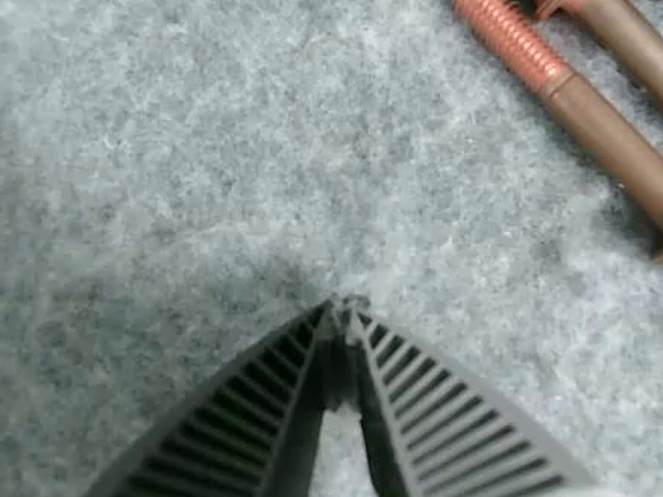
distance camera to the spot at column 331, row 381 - 0.118 m
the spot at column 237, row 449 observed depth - 0.096 m
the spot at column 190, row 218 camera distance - 0.134 m
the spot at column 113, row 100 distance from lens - 0.137 m
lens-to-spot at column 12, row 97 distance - 0.139 m
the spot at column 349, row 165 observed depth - 0.131 m
